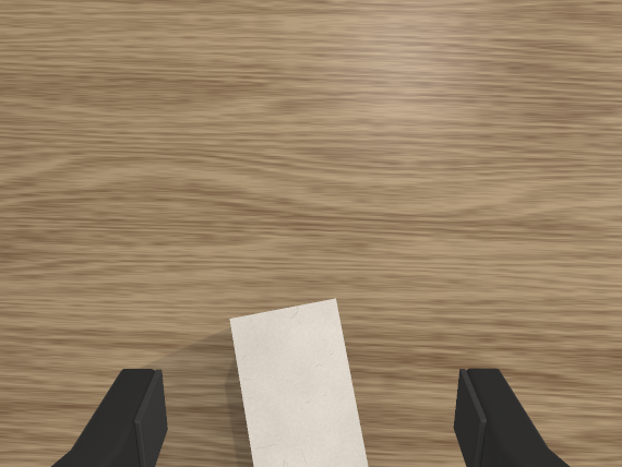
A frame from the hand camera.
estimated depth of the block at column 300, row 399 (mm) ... 218
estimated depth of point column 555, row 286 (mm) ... 267
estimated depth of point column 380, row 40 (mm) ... 287
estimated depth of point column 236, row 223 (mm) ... 277
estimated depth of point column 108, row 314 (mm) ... 273
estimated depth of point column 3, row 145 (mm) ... 287
